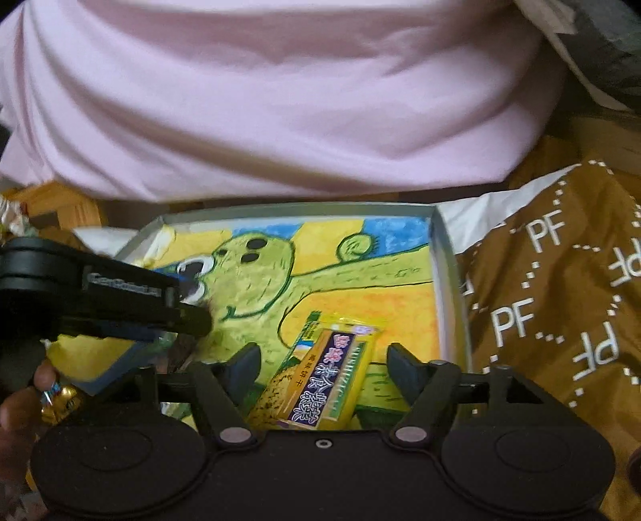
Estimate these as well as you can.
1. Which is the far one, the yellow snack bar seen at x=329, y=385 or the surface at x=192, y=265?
the surface at x=192, y=265
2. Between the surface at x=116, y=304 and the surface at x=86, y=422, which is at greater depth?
the surface at x=116, y=304
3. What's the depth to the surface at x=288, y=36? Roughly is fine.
approx. 27 cm
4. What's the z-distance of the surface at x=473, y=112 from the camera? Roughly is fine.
approx. 29 cm
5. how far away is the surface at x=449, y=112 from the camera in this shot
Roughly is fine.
approx. 29 cm
